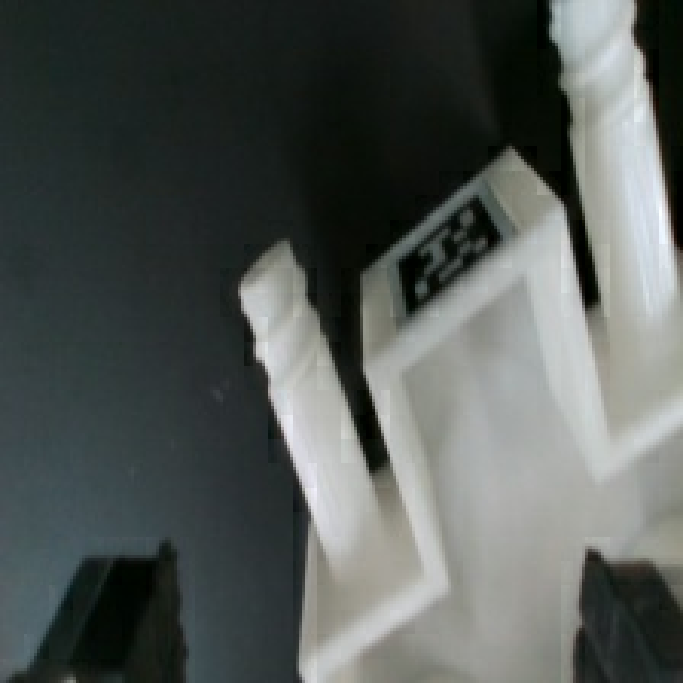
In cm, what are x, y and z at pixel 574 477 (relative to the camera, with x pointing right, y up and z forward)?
(5.9, -2.1, 12.5)

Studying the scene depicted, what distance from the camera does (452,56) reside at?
106mm

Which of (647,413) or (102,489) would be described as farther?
(102,489)

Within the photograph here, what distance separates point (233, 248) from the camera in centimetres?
11.6

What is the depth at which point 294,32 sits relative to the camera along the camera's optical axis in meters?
0.105

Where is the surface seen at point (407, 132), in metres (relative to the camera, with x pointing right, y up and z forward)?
(0.014, 0.026, 0.109)

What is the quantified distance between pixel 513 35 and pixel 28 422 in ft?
0.431

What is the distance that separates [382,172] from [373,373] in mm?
33

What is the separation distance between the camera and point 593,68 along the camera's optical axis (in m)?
0.090

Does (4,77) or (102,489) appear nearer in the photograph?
(4,77)

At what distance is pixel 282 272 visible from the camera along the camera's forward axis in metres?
0.098

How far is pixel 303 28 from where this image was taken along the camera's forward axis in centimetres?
10.5

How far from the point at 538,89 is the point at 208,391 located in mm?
89

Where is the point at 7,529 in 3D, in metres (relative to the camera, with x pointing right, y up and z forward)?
(-0.095, -0.030, 0.135)

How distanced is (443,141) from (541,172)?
0.075 feet

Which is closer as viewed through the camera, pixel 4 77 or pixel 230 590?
pixel 4 77

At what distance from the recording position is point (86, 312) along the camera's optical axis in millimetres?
120

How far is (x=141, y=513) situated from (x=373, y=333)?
0.253 ft

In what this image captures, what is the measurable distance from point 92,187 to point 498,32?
0.094 m

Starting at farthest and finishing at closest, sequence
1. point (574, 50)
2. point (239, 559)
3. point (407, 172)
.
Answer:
point (239, 559)
point (407, 172)
point (574, 50)

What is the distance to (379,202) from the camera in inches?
4.44

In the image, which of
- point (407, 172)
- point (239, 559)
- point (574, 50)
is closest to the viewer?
point (574, 50)

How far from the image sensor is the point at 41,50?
10.7 cm
